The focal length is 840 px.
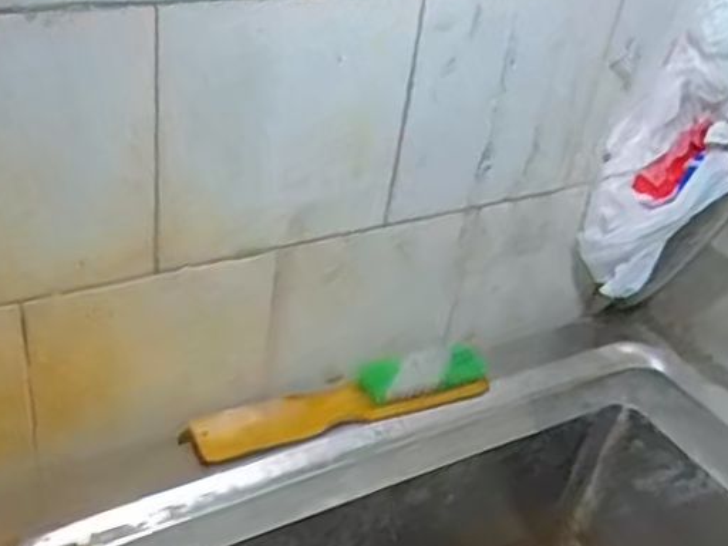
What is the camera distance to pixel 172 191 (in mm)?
455

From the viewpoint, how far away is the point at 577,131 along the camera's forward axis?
1.912 feet

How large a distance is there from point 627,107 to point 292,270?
0.261 metres

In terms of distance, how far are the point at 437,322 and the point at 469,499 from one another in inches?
4.99

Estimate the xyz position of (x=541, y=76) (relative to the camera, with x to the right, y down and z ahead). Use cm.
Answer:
(11.0, -12.4, 53.7)

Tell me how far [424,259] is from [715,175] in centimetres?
20.4

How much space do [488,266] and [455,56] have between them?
0.581 feet

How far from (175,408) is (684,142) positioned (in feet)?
1.294

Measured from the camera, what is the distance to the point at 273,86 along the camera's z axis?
44.5 centimetres

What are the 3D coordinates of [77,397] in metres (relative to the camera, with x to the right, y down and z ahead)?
(-0.167, 0.073, 0.475)

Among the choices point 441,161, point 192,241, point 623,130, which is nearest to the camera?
point 192,241

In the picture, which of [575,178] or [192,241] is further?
[575,178]

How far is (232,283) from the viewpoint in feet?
1.636

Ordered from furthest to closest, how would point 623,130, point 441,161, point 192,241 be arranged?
point 623,130
point 441,161
point 192,241

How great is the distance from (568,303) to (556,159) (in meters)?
0.132

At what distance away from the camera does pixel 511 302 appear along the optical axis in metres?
0.642

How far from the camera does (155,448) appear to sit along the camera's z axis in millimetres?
521

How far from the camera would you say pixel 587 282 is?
0.668 metres

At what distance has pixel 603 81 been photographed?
1.864 feet

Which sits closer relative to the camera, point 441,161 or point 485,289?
point 441,161

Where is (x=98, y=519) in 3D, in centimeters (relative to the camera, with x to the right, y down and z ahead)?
(-15.2, 14.1, 46.8)

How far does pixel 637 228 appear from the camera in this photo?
590mm

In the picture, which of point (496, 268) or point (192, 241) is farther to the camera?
point (496, 268)
